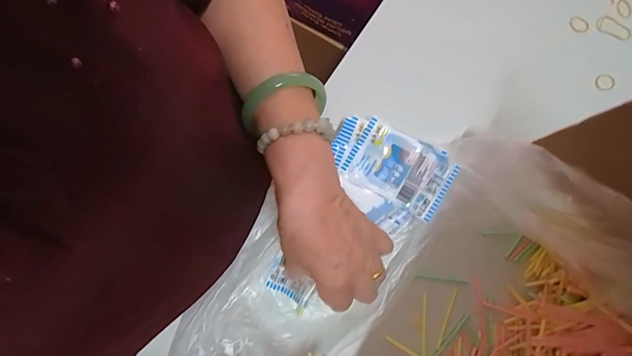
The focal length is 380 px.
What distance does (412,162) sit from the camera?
14.95 inches

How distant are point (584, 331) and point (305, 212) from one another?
10.71 inches

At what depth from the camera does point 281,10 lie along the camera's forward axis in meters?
0.345

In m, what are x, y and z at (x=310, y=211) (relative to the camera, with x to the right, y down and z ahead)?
(-0.004, 0.027, 0.301)

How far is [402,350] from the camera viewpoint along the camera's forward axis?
0.369 meters

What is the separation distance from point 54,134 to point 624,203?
1.250ft

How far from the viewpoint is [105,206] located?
0.761 feet

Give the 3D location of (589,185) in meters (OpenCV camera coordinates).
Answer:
(0.224, 0.006, 0.291)

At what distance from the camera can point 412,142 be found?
1.246ft

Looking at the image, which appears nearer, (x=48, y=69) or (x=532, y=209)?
(x=48, y=69)

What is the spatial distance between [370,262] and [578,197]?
0.184 m

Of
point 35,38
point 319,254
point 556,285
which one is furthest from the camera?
point 556,285

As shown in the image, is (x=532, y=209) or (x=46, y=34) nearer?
(x=46, y=34)

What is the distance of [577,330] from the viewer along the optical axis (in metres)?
0.320

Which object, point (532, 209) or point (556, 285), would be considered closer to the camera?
point (532, 209)

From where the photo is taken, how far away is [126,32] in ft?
0.676

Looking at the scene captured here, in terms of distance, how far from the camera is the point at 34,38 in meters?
0.180

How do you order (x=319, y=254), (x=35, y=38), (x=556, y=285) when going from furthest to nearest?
(x=556, y=285) > (x=319, y=254) > (x=35, y=38)

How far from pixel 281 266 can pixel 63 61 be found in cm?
26.2

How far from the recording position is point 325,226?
0.305 meters

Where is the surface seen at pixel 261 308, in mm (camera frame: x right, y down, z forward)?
(-54, 132, 388)

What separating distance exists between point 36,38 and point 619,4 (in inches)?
22.75

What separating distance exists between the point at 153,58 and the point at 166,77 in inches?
0.55
